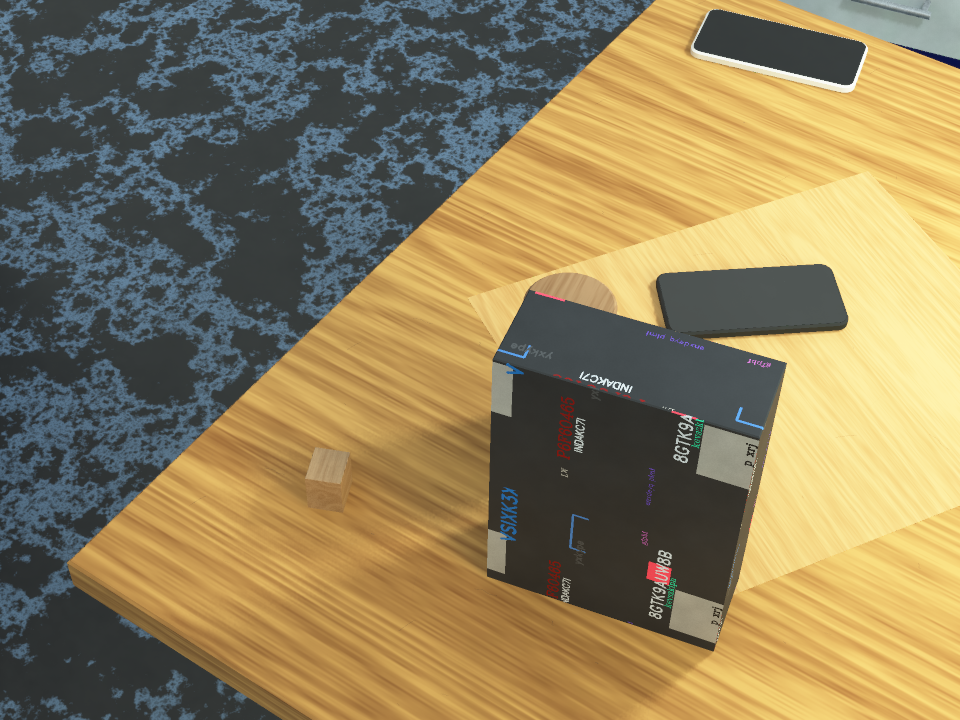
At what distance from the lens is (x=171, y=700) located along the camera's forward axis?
174.7cm

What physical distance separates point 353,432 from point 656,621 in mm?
266

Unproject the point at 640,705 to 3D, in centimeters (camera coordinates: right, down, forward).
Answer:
(10.1, 21.8, 102.5)

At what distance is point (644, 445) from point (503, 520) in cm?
14.1

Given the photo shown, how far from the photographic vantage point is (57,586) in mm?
1845

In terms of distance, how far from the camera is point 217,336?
2.11m

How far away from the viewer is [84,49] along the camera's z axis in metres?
2.52

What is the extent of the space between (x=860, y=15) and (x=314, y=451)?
4.596ft

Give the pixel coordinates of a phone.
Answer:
[779, 50]

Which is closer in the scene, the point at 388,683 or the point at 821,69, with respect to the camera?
the point at 388,683

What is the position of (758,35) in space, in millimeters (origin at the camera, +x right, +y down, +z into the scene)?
(255, -297, 1489)

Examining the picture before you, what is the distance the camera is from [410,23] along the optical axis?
257.6cm

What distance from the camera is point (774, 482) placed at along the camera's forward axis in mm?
1147

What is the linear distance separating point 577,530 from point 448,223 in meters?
0.39

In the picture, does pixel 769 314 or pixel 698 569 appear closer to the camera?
pixel 698 569

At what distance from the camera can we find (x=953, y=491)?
1.14m

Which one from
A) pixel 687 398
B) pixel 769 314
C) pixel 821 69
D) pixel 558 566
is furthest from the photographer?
pixel 821 69

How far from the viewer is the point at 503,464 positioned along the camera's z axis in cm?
99.6
